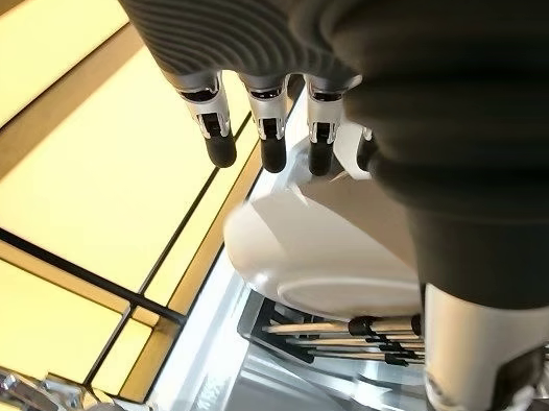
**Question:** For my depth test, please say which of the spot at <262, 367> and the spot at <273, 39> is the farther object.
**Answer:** The spot at <262, 367> is more distant.

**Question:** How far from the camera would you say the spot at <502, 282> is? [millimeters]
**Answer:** It's 61 mm away.

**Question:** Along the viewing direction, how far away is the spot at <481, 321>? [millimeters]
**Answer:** I'd estimate 67 mm.

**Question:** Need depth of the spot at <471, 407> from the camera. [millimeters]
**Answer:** 77 mm from the camera.

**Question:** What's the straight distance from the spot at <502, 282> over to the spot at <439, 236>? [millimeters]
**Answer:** 15 mm

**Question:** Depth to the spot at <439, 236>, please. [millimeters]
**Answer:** Roughly 64 mm.

